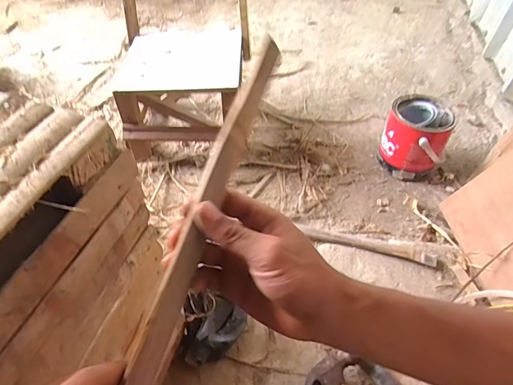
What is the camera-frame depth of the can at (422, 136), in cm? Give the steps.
Opposite edges: (430, 96), (401, 176)
Physical size across the line of sight: about 21.5 cm
Apparent size = sqrt((430 - 401)^2 + (176 - 96)^2) = 85 px
Focal length: about 370 px
Distance = focal length * physical size / apparent size = 370 * 21.5 / 85 = 93.6 cm
